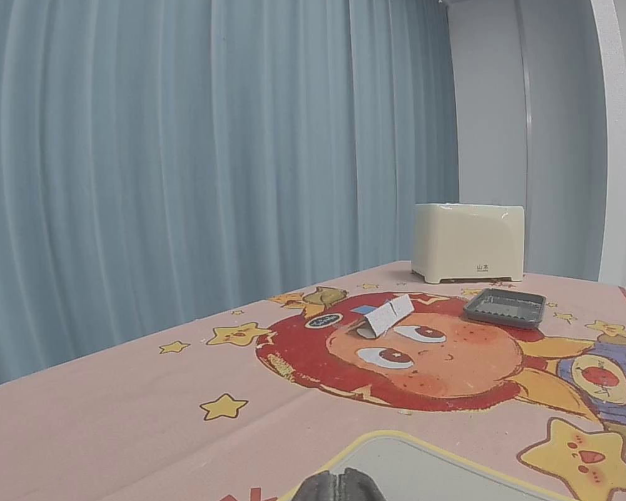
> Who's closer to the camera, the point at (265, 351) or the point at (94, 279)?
The point at (265, 351)
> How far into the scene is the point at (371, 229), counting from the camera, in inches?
68.4 inches
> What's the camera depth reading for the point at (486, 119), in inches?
100.2 inches
